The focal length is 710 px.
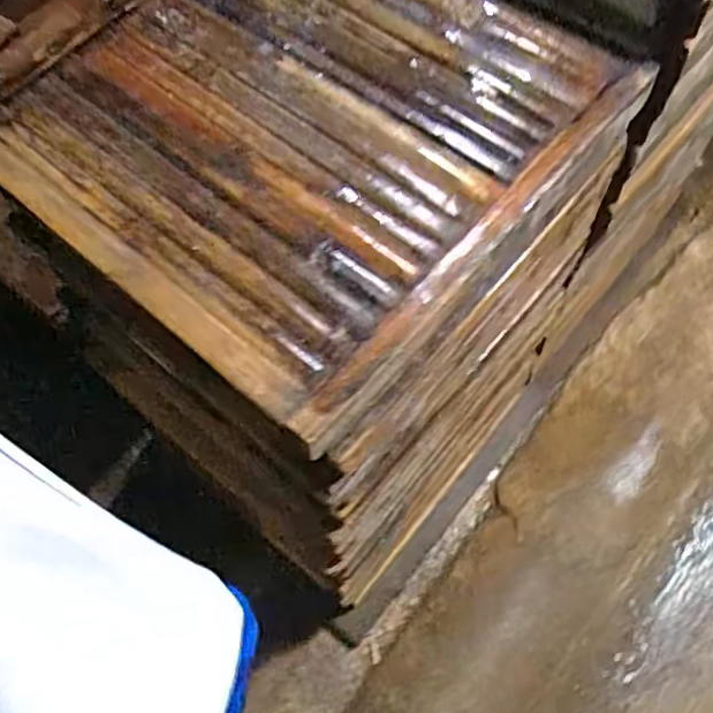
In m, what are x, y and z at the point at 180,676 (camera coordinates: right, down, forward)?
(-0.069, 0.127, 0.288)

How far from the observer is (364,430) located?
69.3 centimetres

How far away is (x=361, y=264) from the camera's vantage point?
0.679m

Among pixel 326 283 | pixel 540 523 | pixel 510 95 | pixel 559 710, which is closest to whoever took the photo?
pixel 326 283

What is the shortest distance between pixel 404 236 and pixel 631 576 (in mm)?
924

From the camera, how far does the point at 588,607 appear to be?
1.276 meters

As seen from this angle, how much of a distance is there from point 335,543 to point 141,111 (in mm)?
562

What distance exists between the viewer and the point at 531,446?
1465 millimetres

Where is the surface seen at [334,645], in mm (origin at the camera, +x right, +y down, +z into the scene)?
(-39, 537, 1339)

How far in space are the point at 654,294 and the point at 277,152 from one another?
42.06 inches

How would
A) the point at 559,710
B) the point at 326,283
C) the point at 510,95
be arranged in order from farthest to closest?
the point at 559,710
the point at 510,95
the point at 326,283

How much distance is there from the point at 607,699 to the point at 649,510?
1.115 feet

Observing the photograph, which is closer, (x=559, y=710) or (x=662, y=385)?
(x=559, y=710)

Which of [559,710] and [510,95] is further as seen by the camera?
[559,710]

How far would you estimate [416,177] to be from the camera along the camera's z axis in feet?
2.378

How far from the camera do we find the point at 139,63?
2.765 ft

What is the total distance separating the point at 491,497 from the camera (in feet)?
4.631

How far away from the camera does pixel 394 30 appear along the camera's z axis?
2.650ft

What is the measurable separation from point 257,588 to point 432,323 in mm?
653

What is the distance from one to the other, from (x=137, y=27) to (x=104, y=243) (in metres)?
0.339

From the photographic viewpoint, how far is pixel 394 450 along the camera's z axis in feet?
2.744

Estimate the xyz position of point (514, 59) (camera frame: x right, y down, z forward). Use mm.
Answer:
(180, -339, 800)

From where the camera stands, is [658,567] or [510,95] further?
[658,567]
